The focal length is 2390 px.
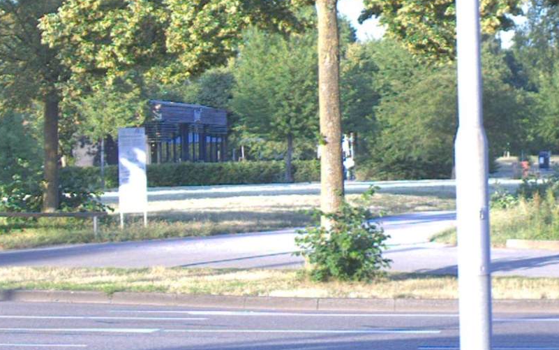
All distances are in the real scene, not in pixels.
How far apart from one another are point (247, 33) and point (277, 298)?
13.7 ft

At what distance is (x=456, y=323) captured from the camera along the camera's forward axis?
25.5 meters

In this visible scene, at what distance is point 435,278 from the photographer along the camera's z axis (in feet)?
107

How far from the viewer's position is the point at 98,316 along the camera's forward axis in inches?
1064

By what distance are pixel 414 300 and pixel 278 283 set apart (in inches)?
144

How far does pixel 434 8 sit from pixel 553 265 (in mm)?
6236

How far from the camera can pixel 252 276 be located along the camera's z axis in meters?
33.5

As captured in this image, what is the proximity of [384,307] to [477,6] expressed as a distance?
4.10 m

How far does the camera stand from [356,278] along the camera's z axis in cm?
3060

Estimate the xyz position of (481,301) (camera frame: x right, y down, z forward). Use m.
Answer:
(2.33, 1.45, 27.76)

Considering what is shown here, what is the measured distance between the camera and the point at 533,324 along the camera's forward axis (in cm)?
2495

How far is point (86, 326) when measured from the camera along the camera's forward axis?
82.8ft

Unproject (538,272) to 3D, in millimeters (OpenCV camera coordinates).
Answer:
(3527, 1312, 32812)

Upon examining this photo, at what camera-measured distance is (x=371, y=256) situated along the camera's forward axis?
30.5m

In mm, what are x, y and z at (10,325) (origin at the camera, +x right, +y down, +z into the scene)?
(-2879, 1603, 25450)

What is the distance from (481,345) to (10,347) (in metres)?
4.31

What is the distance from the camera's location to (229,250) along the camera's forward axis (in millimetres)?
39465
